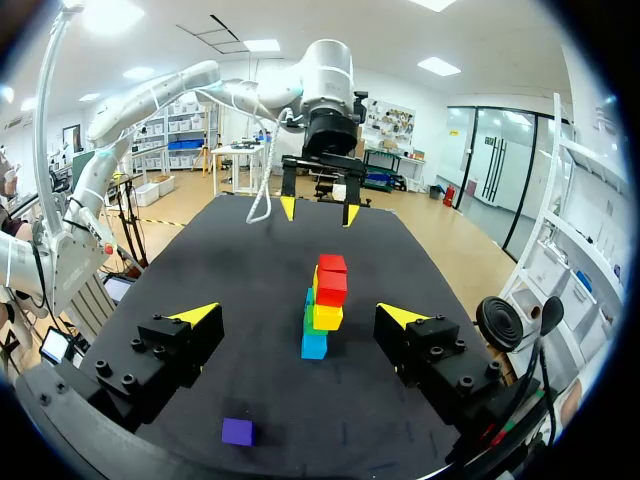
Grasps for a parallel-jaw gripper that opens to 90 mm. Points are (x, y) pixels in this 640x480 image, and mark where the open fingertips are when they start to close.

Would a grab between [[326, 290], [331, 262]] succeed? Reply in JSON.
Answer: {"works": false, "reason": "finger_hits_object"}

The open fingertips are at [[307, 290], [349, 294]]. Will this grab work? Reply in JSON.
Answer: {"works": true}

